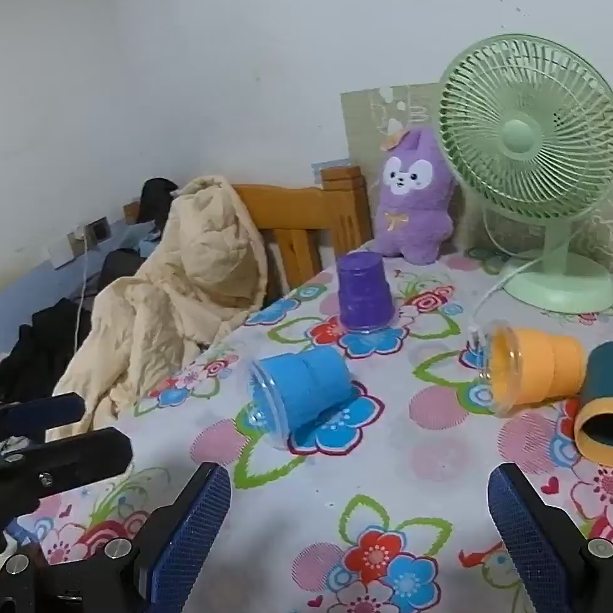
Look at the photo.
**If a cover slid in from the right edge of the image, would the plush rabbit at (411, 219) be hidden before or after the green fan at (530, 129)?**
after

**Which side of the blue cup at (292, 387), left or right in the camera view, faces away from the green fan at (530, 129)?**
left

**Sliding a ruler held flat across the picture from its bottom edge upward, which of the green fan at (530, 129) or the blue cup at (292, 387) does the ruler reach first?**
the blue cup

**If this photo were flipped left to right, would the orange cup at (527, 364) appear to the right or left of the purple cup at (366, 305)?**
left

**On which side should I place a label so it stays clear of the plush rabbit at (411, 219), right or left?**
left

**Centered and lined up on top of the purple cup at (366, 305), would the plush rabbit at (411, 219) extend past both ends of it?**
yes

